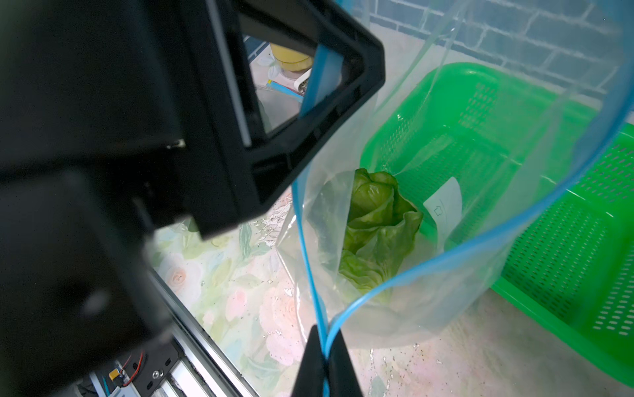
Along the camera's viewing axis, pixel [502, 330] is 300 mm out.
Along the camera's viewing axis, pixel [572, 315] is 294 mm out.
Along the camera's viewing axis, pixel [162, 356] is 341 mm out.
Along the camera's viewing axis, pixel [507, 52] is 451 mm out.
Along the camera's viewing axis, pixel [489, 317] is 308 mm out.
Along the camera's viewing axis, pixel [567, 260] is 317 mm out.
